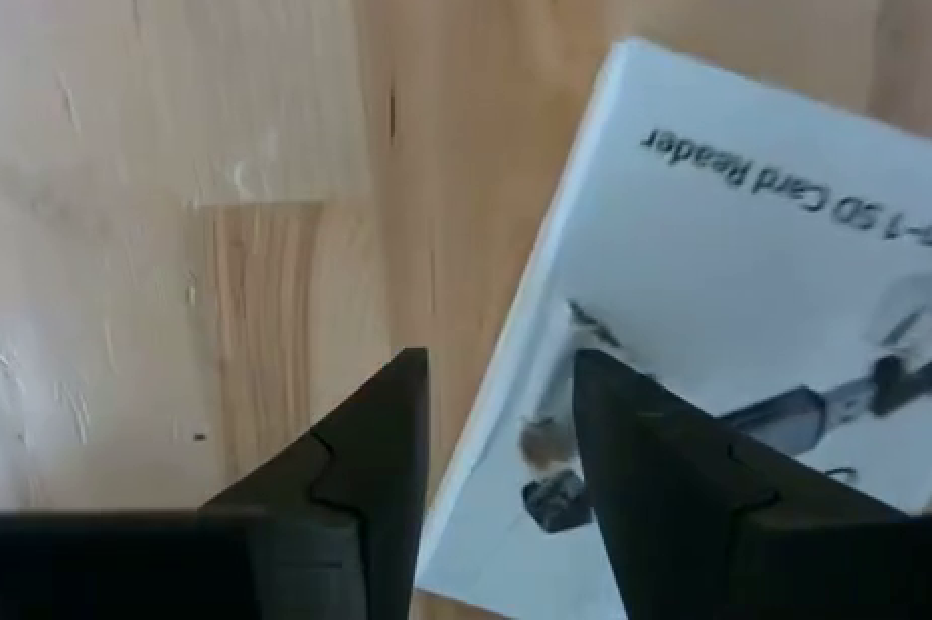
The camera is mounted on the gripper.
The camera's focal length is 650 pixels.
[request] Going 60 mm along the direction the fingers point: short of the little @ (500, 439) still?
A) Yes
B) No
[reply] B
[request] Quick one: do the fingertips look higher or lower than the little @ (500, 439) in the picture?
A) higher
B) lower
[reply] A
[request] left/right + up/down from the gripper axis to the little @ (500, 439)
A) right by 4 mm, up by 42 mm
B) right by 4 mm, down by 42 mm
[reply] B
